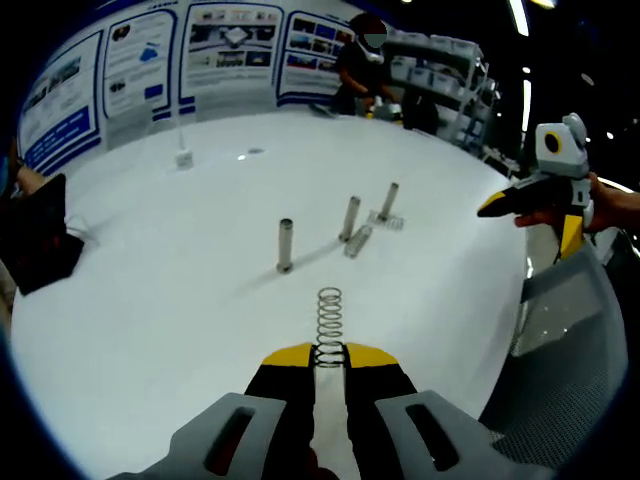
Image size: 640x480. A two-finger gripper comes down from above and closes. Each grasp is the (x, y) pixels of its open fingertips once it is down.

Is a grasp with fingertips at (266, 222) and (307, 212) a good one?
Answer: No

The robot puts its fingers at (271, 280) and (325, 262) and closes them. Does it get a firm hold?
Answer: No

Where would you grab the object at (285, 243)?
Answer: [[267, 248], [303, 249]]

